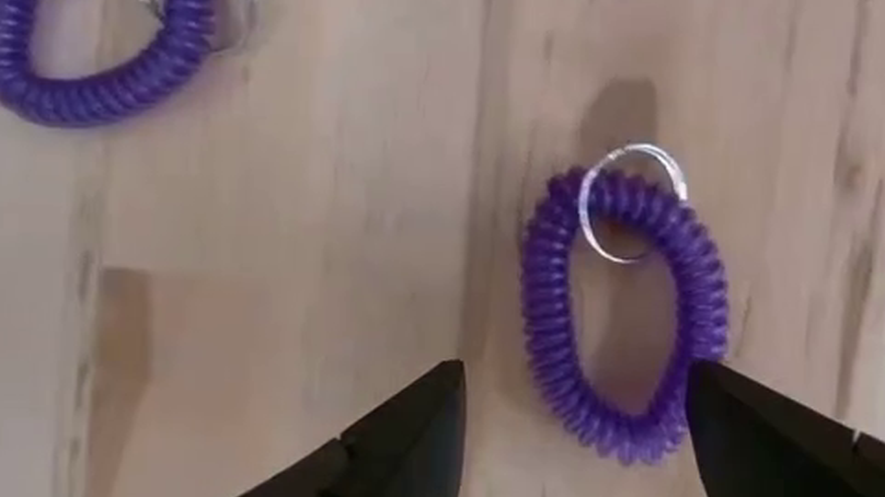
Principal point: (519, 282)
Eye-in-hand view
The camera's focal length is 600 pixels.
where is the purple spring keychain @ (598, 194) relative to the camera? answer as x, y, z in inches, using x right, y down, z forward. (0.6, -0.7, 4.8)
Give me the signed offset of the purple coil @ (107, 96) from the camera along each of the axes x right, y down, z forward, in inches. (-3.5, -1.6, 5.0)
